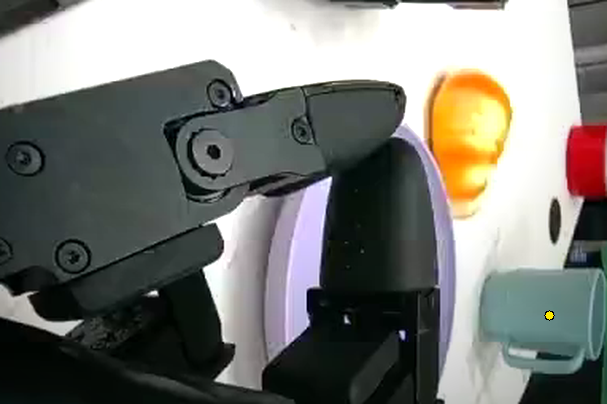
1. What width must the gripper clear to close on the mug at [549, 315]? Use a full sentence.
The breadth of the mug at [549, 315] is about 0.110 m.
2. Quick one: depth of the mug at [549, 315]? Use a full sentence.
The mug at [549, 315] appears at a camera distance of 0.520 m.
